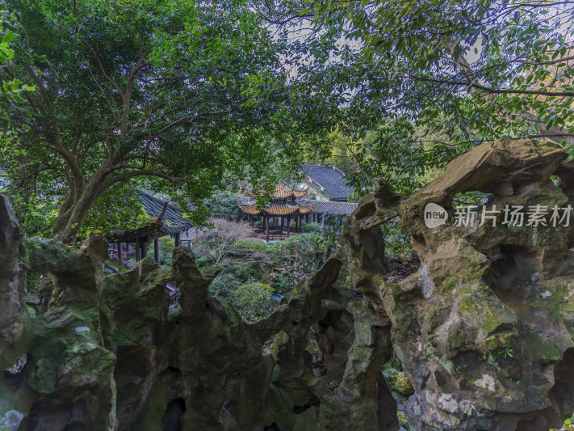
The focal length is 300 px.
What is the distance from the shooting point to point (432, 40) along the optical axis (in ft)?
9.92

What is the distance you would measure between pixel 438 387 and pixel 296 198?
1688 centimetres

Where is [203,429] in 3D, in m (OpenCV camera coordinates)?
(-0.93, 2.39, 3.32)

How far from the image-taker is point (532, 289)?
2592mm

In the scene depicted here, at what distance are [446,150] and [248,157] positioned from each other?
2929 millimetres

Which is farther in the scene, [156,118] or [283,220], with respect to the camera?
[283,220]

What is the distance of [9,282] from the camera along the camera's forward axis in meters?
1.72

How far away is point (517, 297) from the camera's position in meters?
2.66

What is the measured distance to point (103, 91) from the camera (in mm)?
3898

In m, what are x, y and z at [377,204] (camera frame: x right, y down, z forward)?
(0.96, -0.12, 3.21)

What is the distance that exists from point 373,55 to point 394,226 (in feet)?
9.00

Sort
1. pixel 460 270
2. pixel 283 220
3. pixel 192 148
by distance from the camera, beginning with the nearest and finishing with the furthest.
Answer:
pixel 460 270
pixel 192 148
pixel 283 220

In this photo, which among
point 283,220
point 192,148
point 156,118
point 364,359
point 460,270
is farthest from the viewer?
point 283,220

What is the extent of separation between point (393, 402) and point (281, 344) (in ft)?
5.13

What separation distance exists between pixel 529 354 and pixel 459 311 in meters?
0.48

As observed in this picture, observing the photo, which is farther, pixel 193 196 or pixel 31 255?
pixel 193 196

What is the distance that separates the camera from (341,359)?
4235 mm

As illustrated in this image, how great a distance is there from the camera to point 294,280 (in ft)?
37.8

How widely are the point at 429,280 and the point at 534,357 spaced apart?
2.68 feet

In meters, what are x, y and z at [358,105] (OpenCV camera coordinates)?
(0.98, -1.52, 4.18)

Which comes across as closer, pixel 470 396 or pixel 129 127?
pixel 470 396

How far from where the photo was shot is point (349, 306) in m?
3.87

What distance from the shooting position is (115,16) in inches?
144
